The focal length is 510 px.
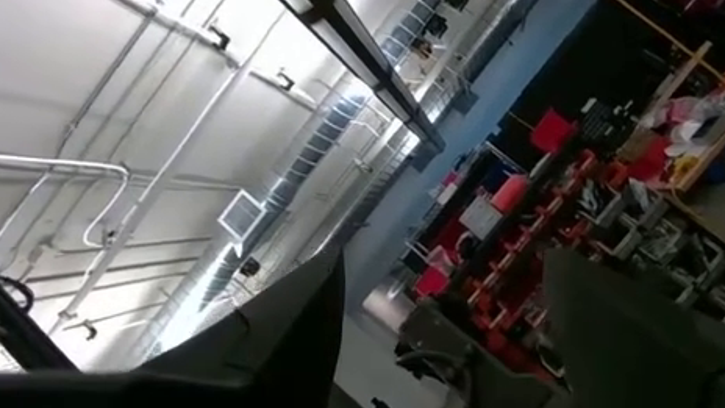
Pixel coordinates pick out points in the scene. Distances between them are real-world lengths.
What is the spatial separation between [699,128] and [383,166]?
338.0 cm

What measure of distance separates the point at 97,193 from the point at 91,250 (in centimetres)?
51.6

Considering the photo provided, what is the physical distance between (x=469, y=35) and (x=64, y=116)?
3673 mm

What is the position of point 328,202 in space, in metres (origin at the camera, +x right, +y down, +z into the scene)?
(-0.337, -0.022, 5.310)

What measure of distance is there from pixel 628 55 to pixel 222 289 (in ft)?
13.798

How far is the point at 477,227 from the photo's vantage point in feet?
7.012

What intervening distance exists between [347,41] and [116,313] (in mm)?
2911

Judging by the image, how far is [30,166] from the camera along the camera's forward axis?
248.8 centimetres

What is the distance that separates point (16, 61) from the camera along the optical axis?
2.174 m

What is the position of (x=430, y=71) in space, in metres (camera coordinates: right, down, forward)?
(0.663, -1.285, 4.825)

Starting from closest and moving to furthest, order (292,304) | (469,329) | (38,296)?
1. (292,304)
2. (469,329)
3. (38,296)

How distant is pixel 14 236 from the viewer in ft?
9.267

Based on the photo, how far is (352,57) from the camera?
2.603 metres

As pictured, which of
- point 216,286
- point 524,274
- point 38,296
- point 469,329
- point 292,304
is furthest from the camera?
point 216,286

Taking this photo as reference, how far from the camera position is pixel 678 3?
4093 mm

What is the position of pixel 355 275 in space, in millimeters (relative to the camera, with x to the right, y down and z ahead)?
(-61, 731, 5268)

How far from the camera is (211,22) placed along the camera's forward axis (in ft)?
9.328

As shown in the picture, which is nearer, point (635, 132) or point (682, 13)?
point (635, 132)

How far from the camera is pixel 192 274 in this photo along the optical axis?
441.2 centimetres

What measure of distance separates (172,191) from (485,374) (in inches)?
138.93

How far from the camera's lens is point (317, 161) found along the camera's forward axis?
427.0cm

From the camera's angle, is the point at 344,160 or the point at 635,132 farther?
the point at 344,160

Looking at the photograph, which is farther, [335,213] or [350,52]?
[335,213]
